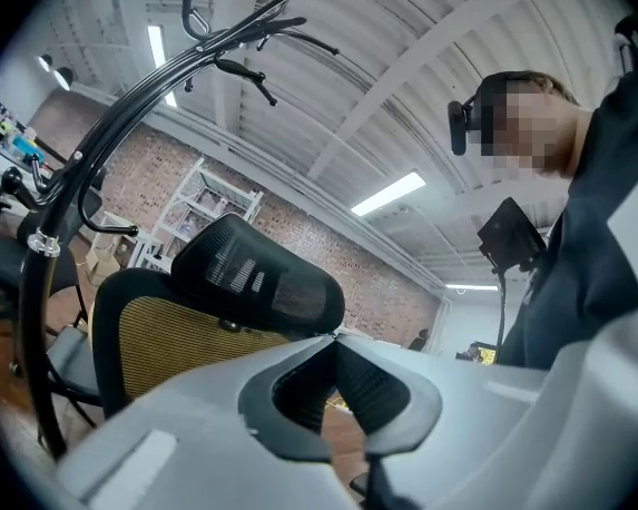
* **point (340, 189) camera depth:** 2806 mm
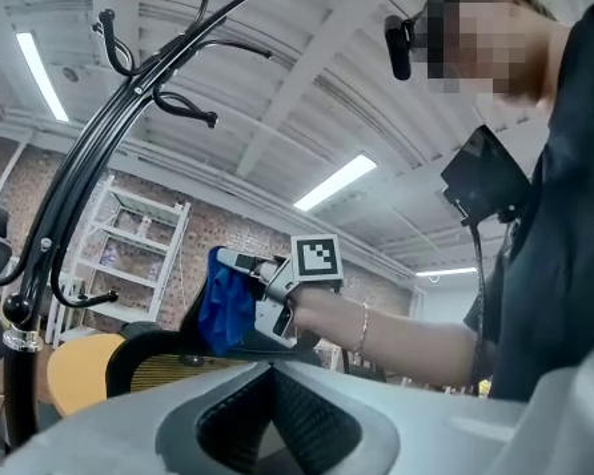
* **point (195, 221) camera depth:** 2697 mm
